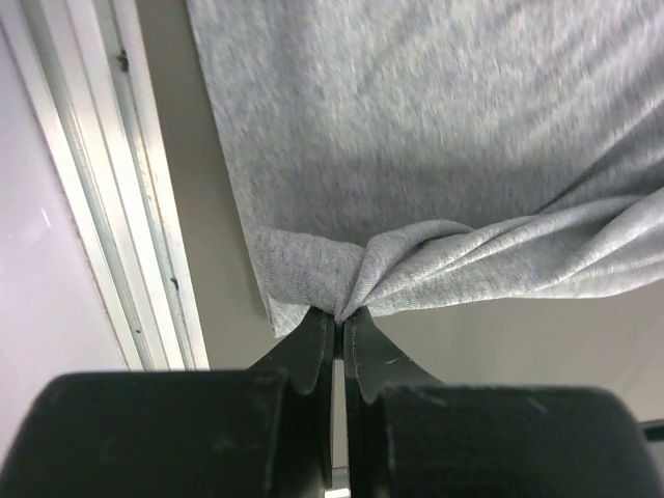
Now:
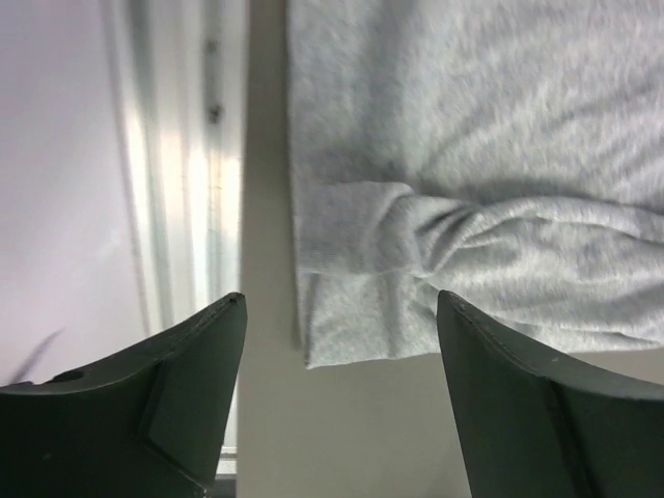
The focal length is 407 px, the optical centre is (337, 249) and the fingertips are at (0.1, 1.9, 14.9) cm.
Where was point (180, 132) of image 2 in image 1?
[94, 109]
